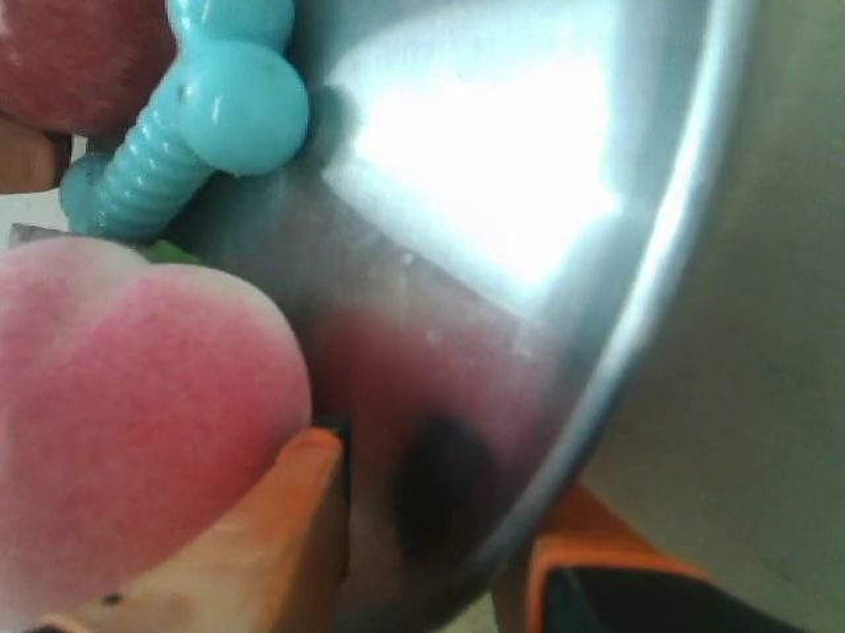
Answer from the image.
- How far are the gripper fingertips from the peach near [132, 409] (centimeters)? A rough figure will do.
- 5 centimeters
